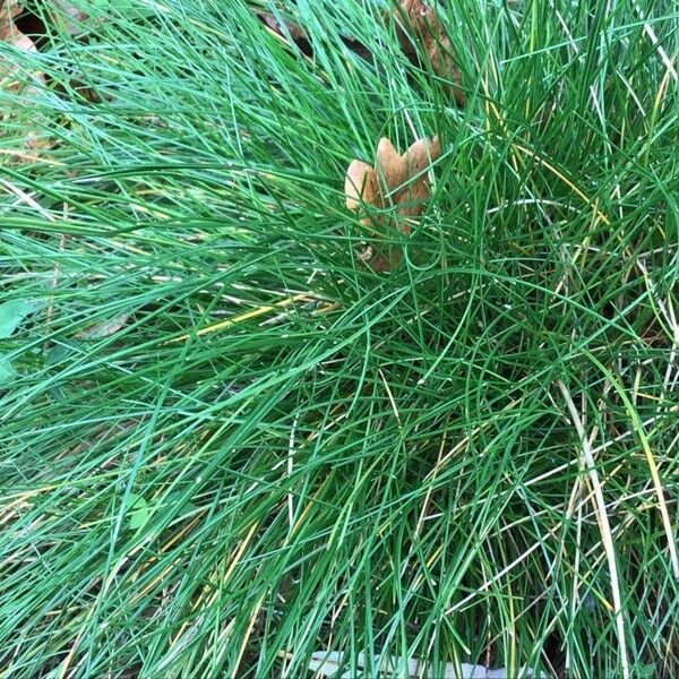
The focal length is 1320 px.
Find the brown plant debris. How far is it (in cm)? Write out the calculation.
Location: (390, 192)
Opposite edges: (367, 263), (418, 139)
Span in the image = sqrt((418 - 367)**2 + (263 - 139)**2) = 134 px
Physical span ~ 6.5 cm
Distance from the camera = focal length * physical span / span in the image = 1320 * 6.5 / 134 = 64.0 cm
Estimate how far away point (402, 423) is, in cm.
61.4
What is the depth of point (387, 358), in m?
0.618
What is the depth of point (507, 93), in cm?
64.4
